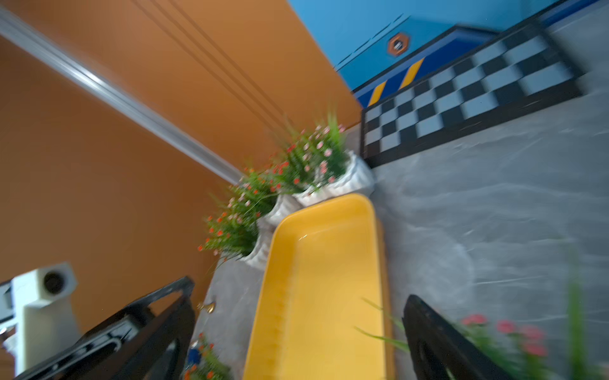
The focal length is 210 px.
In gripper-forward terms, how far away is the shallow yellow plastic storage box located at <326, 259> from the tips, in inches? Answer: about 10.7 in
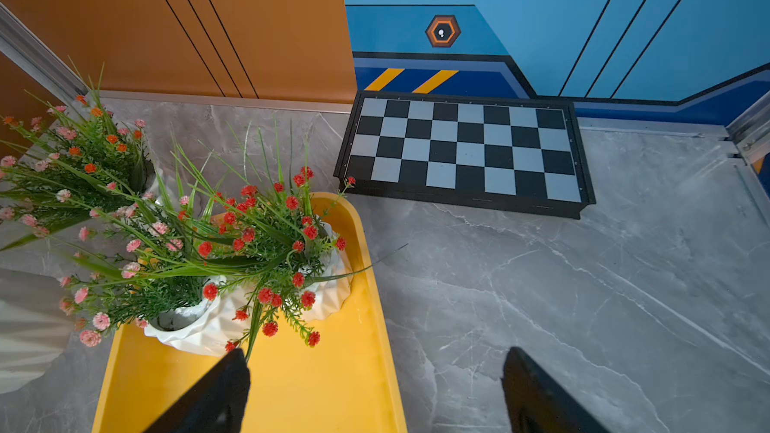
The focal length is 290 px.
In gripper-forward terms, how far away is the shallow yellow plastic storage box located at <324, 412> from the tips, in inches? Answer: about 4.1 in
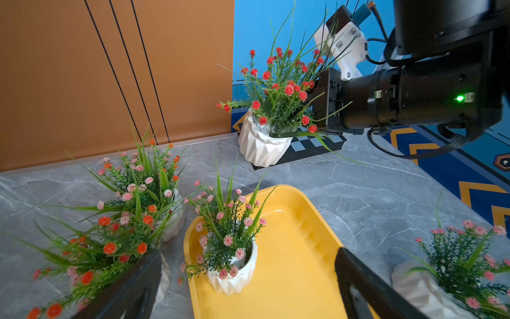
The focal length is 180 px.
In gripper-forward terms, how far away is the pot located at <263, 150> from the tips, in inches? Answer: about 8.0 in
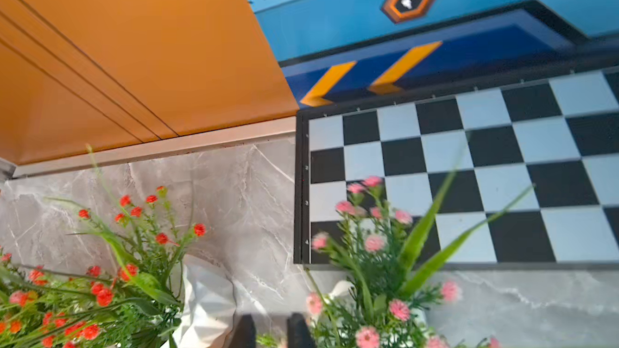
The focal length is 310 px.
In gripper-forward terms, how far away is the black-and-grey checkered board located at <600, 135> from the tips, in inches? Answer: about 6.3 in
